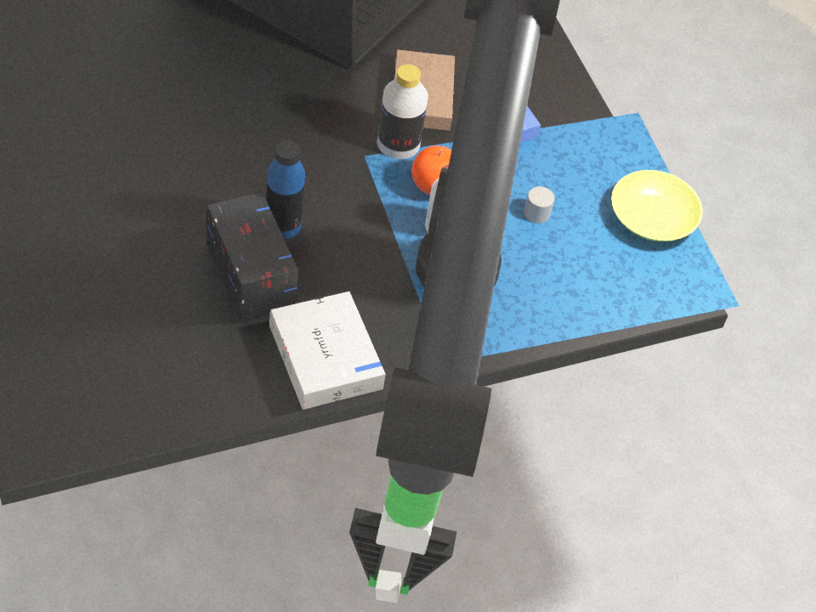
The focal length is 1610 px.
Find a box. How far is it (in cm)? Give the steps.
Position in the image: (251, 256)
Opposite edges: (228, 199), (274, 307)
Apparent size = √((274 - 228)² + (307 - 199)²) = 117 px
Physical size ≈ 14.4 cm
Depth = focal length × physical size / apparent size = 1610 × 14.4 / 117 = 198.2 cm
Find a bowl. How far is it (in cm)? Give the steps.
Position in the image: (656, 205)
Opposite edges: (613, 205), (701, 205)
Apparent size = 701 - 613 = 88 px
Physical size ≈ 11.7 cm
Depth = focal length × physical size / apparent size = 1610 × 11.7 / 88 = 214.1 cm
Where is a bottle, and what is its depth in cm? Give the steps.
Position in the image: (286, 188)
Opposite edges: (266, 188), (303, 190)
Apparent size = √((303 - 266)² + (190 - 188)²) = 37 px
Physical size ≈ 4.6 cm
Depth = focal length × physical size / apparent size = 1610 × 4.6 / 37 = 200.2 cm
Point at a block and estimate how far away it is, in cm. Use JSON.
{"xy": [388, 586], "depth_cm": 162.3}
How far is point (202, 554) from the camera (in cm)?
256.2
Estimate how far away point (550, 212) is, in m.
2.095
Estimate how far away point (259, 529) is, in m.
2.600
